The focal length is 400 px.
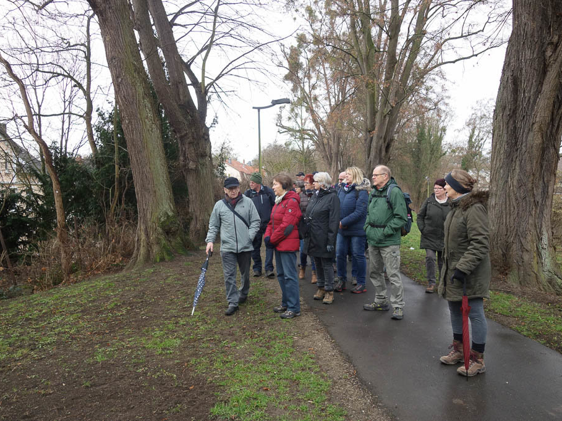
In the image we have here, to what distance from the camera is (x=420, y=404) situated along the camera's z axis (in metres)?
3.27

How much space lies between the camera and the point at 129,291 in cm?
714

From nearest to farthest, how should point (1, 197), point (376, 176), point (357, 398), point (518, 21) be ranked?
point (357, 398)
point (376, 176)
point (518, 21)
point (1, 197)

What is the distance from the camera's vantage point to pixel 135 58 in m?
9.19

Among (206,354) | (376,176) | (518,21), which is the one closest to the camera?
(206,354)

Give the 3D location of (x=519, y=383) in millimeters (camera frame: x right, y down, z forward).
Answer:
(2101, 1531, 3570)

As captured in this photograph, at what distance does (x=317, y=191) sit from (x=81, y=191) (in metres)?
11.2

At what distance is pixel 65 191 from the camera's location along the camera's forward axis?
1413 cm

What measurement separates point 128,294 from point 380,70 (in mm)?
13612

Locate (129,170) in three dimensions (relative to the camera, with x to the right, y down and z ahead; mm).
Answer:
(-5389, -1419, 14303)

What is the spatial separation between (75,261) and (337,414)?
8779mm

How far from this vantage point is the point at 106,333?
5.08 metres

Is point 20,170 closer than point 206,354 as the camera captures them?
No

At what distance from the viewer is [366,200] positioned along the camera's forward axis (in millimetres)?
6485

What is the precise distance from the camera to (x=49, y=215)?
14.0 metres

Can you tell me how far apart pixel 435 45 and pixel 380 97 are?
2679mm

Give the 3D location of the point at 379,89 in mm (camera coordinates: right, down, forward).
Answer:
(3750, -4610, 15390)

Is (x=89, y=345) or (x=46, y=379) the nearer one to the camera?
(x=46, y=379)

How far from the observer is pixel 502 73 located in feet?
23.0

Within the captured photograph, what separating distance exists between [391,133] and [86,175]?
11811mm

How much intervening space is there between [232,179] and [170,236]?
15.2 feet

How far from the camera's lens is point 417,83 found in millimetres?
15689

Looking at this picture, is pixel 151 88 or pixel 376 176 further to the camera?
pixel 151 88
